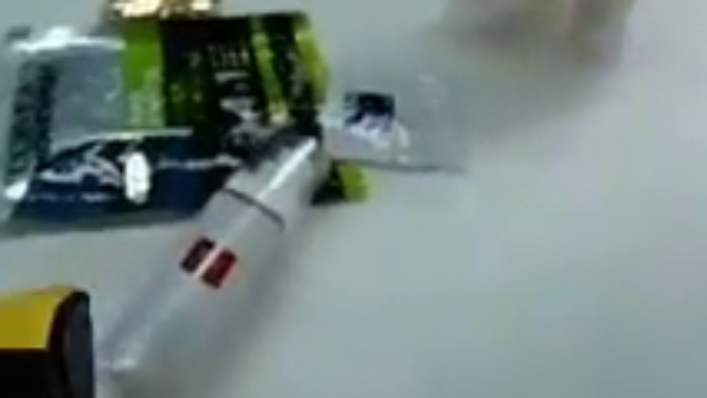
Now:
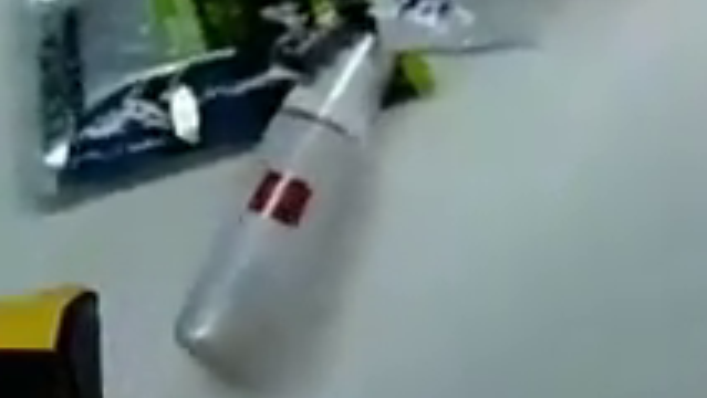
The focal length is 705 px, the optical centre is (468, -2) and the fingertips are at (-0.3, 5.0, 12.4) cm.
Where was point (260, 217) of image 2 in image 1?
[190, 276]
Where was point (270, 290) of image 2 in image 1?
[189, 339]
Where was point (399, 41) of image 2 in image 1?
[340, 149]
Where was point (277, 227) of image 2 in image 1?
[203, 287]
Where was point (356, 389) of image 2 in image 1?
out of view
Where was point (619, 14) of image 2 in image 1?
[549, 152]
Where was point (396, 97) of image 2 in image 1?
[327, 197]
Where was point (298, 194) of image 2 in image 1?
[226, 263]
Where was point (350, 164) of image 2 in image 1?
[277, 246]
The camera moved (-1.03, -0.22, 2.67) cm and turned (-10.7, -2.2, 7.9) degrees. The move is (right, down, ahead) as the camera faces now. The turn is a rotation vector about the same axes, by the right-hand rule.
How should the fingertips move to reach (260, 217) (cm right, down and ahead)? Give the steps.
In image 1: (190, 276)
Lens distortion: too large to triangulate
Depth by eye ≈ 18.6 cm
Right of the camera ≈ -5.9 cm
Down from the camera ≈ 6.2 cm
From the fingertips = (right, down, depth) - fingertips = (-5.9, 6.2, 18.6) - (-0.3, 5.0, 12.4) = (-5.6, 1.2, 6.2) cm
Between the fingers? no
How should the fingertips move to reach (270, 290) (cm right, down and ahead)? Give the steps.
In image 1: (189, 339)
Lens distortion: too large to triangulate
Depth by eye ≈ 17.7 cm
Right of the camera ≈ -5.5 cm
Down from the camera ≈ 8.1 cm
From the fingertips = (right, down, depth) - fingertips = (-5.5, 8.1, 17.7) - (-0.3, 5.0, 12.4) = (-5.2, 3.1, 5.3) cm
Between the fingers? no
